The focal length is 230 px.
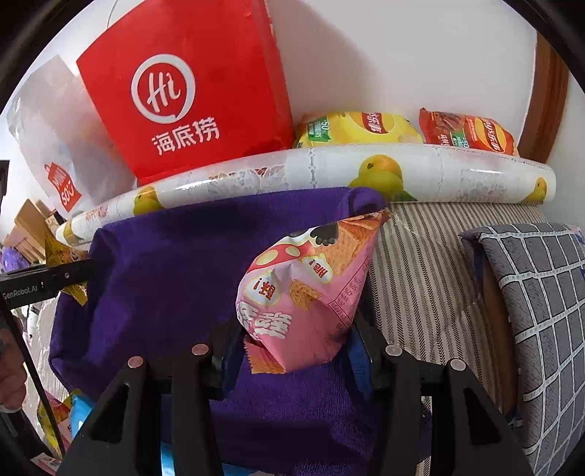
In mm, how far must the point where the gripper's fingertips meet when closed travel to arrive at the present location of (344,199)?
95

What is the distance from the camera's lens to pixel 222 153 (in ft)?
0.75

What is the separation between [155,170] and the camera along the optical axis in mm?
246

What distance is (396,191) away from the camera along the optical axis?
188 millimetres

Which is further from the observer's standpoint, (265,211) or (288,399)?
(265,211)

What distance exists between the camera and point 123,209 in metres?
0.22

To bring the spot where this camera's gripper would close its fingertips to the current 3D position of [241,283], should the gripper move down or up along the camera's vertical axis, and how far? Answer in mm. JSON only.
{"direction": "up", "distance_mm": 22}

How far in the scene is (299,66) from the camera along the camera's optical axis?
23.0 cm

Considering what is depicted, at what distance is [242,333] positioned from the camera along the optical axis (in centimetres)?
9.1

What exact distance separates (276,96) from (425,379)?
24.7 centimetres

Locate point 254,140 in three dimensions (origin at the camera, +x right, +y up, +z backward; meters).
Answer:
(-0.046, 0.115, -0.217)

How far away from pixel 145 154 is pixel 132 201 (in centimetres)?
6.7

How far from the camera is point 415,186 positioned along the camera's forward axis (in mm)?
185

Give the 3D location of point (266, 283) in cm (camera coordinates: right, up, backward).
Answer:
(-1.2, -1.3, -8.6)

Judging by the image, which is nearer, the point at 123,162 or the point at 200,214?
the point at 200,214

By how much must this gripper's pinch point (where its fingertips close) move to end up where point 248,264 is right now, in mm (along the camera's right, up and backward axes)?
(-43, 23, -63)

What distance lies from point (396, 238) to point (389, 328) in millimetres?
86

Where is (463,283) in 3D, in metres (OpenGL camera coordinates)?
(0.143, -0.030, -0.155)

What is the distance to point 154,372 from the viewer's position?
0.06m

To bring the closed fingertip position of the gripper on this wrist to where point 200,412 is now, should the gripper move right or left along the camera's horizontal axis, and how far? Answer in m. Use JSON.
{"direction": "left", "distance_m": 0.028}

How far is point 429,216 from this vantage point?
0.20 m

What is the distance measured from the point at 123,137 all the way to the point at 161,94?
0.09 meters

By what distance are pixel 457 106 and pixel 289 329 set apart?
0.40 metres

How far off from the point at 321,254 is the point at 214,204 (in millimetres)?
152

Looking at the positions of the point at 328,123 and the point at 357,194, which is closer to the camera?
the point at 357,194

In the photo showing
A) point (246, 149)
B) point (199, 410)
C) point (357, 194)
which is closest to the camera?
point (199, 410)

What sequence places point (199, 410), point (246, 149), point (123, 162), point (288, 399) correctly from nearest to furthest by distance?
1. point (199, 410)
2. point (288, 399)
3. point (246, 149)
4. point (123, 162)
